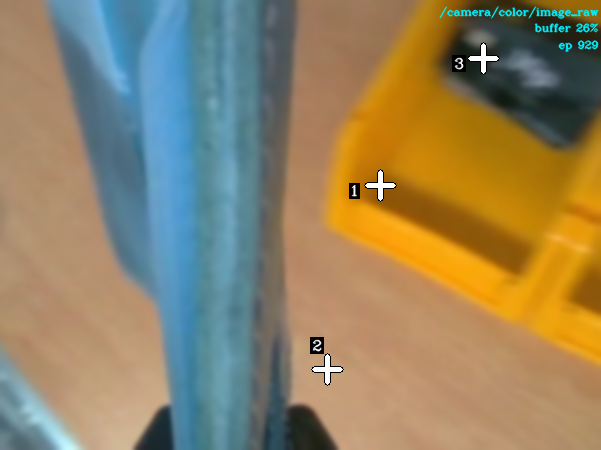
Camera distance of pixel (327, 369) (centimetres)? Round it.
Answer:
approx. 43 cm
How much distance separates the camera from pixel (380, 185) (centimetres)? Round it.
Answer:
approx. 44 cm
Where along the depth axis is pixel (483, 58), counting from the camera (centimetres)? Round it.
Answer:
approx. 41 cm
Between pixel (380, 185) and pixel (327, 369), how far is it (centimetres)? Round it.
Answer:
approx. 11 cm
